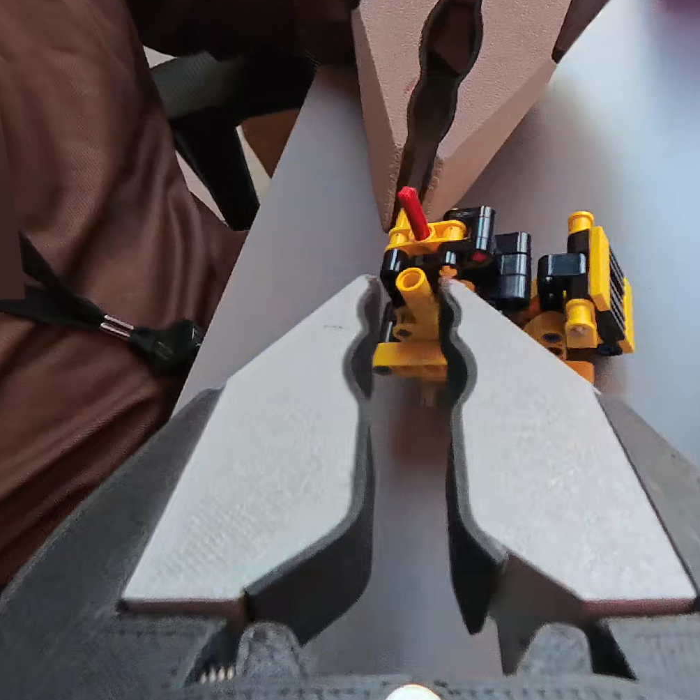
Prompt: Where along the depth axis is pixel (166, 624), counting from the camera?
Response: Approximately 6.5 centimeters.

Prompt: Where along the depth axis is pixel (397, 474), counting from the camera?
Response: Approximately 18.1 centimeters.

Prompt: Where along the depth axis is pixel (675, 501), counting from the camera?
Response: Approximately 7.2 centimeters.

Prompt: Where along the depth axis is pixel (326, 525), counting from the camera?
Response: Approximately 7.3 centimeters.

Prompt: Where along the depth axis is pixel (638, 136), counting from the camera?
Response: Approximately 21.5 centimeters.

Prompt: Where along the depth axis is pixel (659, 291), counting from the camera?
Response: Approximately 17.8 centimeters.

